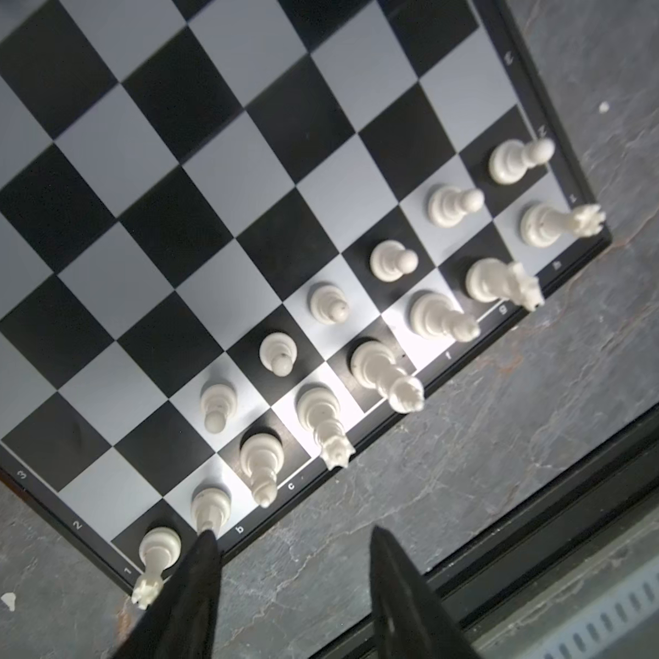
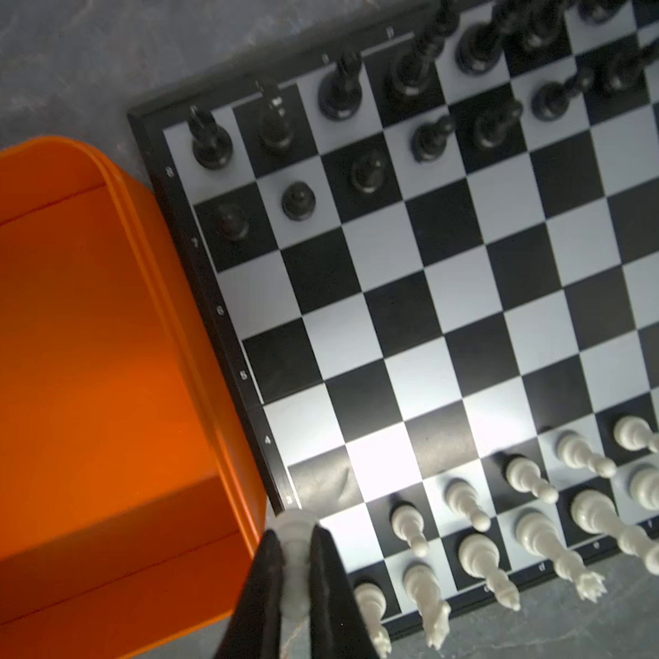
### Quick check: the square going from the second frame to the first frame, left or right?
left

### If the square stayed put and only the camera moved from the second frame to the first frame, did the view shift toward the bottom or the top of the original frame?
the bottom

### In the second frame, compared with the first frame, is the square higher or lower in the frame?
lower

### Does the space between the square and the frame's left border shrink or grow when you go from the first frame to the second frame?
grow

